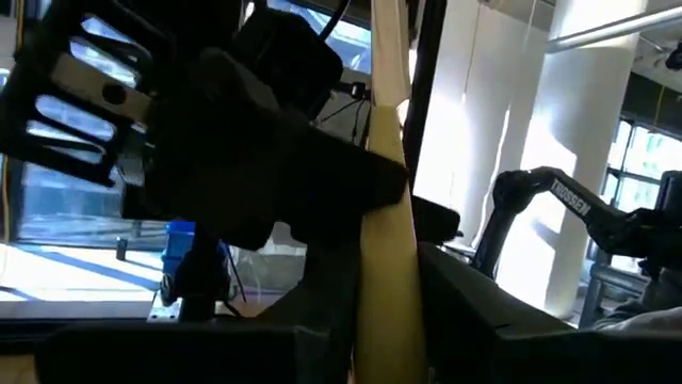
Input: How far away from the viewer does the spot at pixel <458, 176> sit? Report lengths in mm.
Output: about 2334 mm
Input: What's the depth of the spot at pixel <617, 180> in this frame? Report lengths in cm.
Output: about 285.0 cm
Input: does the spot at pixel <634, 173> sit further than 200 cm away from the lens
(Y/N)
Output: Y
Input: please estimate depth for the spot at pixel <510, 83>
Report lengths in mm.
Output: about 2293 mm
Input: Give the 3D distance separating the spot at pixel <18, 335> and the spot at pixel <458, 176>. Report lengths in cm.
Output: about 223.8 cm
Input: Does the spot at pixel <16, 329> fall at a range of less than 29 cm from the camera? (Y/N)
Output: N
